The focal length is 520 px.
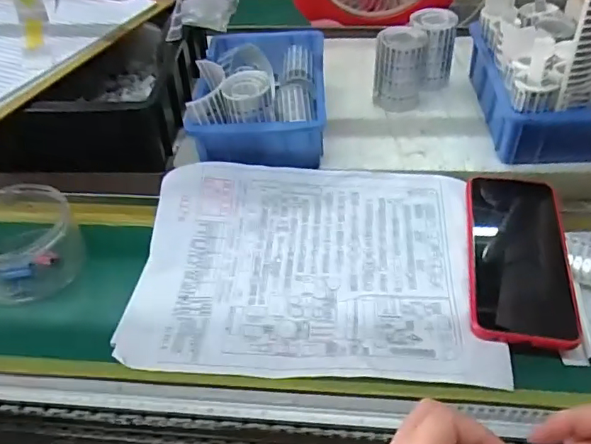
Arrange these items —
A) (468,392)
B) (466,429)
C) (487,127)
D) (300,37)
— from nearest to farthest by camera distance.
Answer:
1. (466,429)
2. (468,392)
3. (487,127)
4. (300,37)

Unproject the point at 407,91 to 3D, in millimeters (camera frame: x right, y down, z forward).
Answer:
(124, -145, 581)

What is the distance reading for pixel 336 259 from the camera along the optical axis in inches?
17.81

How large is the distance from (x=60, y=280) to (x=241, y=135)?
0.22m

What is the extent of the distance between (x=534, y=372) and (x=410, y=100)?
32.4 centimetres

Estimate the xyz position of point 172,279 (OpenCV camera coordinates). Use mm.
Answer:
(-106, 49, 453)

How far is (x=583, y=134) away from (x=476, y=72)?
158mm

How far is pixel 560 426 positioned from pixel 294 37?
19.10 inches

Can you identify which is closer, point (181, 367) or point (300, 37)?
point (181, 367)

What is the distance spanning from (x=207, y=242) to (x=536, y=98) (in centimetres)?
31.7

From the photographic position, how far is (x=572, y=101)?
1.497 feet

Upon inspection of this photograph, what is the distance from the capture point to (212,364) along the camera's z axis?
15.43 inches

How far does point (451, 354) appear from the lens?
0.38 metres

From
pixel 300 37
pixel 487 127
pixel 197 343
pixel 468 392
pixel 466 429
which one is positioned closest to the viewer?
pixel 466 429

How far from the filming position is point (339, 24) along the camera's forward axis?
2.623 feet

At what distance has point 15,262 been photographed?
0.43 metres

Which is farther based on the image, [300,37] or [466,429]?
[300,37]

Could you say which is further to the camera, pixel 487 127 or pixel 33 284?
pixel 487 127

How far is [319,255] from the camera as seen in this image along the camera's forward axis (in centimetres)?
45.6

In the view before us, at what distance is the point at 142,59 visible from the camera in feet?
2.15

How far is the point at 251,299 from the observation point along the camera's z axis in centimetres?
43.2

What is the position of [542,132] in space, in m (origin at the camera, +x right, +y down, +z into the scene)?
(0.226, -0.082, 0.478)

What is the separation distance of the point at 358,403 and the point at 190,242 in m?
0.20
